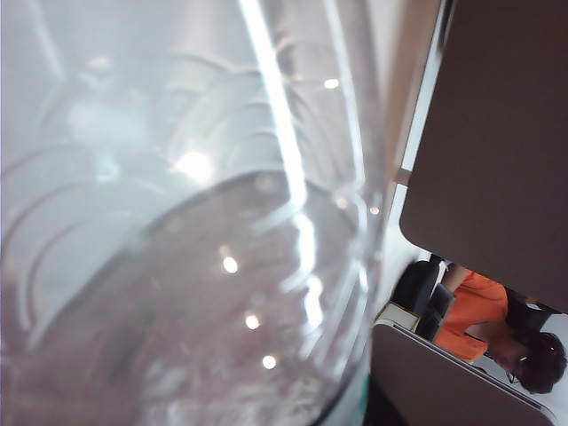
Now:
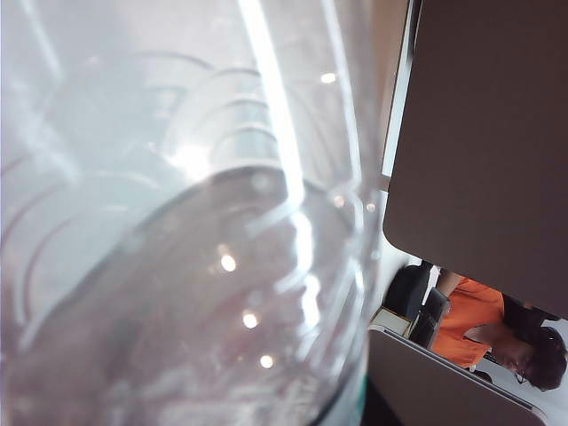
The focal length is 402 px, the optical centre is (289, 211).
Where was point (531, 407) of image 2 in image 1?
[540, 407]
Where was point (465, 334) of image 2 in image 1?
[466, 330]
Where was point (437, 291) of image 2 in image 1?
[443, 287]
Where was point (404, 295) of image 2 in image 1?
[413, 289]
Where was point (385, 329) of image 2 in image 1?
[393, 324]
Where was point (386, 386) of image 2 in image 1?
[391, 380]
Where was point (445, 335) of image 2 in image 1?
[447, 331]
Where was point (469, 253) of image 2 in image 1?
[489, 251]
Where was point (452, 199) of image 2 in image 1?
[474, 195]
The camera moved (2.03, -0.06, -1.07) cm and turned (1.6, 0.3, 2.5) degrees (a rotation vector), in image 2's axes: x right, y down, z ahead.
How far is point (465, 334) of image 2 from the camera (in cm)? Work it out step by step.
Match in image 1: (466, 330)
Lens distortion: small
Corrected for the turn = (466, 330) rotated by (-1.6, -0.3, -2.5) degrees = (470, 334)
Shift in x = 470 − 465 = 5 px, too small to triangulate
Depth ≈ 180.3 cm
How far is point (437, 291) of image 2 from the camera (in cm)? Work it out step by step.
Match in image 1: (443, 287)
Lens distortion: small
Corrected for the turn = (443, 287) rotated by (-1.6, -0.3, -2.5) degrees = (445, 292)
Shift in x = 445 − 437 = 8 px, too small to triangulate
Depth ≈ 130.2 cm
